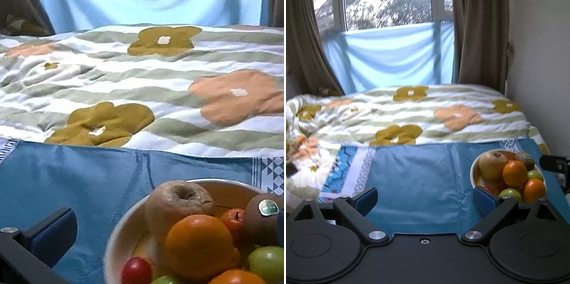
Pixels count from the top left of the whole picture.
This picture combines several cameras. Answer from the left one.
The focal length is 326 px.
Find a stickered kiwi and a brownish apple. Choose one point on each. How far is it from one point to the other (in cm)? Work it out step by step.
Stickered kiwi: at (263, 217), depth ≈ 30.1 cm
Brownish apple: at (176, 204), depth ≈ 31.8 cm
Offset across the image ≈ 8.5 cm
Depth offset = 31.8 - 30.1 = 1.7 cm
Straight-line distance = √(offset across the image² + depth offset²) = √(8.5² + 1.7²) = 8.7 cm
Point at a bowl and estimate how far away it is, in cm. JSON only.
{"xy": [114, 249], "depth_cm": 32.1}
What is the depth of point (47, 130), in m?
0.935
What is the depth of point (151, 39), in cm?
131.0
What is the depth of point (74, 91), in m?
1.077
